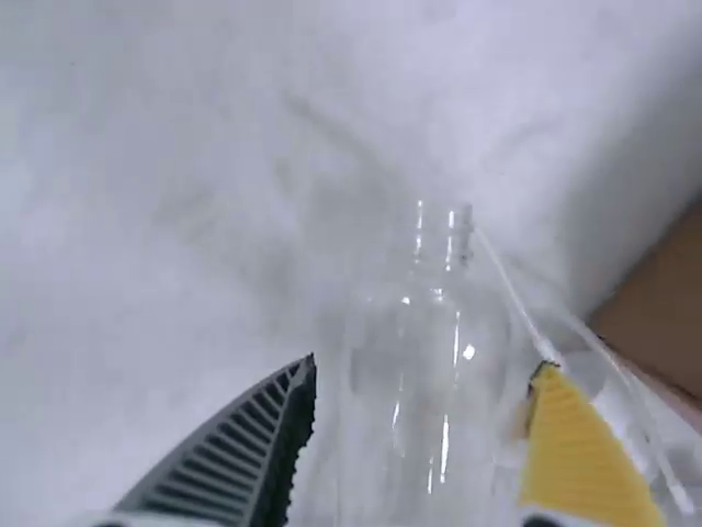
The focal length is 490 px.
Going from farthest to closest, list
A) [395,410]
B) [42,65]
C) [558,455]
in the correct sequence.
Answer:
[395,410], [42,65], [558,455]

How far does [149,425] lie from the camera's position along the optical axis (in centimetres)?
15.0

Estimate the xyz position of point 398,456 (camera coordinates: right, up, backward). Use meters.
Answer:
(0.014, -0.057, -0.149)

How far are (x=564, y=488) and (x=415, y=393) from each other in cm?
6.6

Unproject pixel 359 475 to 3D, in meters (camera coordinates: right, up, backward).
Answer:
(0.002, -0.065, -0.152)

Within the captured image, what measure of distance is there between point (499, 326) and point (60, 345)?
12.6 cm

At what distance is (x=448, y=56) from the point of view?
130mm

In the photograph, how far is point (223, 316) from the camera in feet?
0.471

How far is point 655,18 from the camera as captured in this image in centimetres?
13.3

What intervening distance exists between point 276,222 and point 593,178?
0.092 m

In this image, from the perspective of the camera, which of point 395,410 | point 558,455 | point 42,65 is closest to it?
point 558,455

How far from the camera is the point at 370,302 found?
0.483ft

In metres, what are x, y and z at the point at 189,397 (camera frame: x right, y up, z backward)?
(-0.049, -0.040, -0.149)

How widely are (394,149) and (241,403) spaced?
0.252 ft

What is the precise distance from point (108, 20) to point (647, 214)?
0.156 m

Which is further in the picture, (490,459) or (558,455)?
(490,459)

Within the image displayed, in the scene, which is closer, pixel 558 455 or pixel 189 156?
pixel 558 455

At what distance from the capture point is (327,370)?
0.488 ft

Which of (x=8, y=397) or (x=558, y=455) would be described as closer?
(x=558, y=455)

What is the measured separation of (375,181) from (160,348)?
7.8 cm

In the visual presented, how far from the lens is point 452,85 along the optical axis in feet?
0.435

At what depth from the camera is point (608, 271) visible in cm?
15.2

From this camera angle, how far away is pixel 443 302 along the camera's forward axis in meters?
0.145
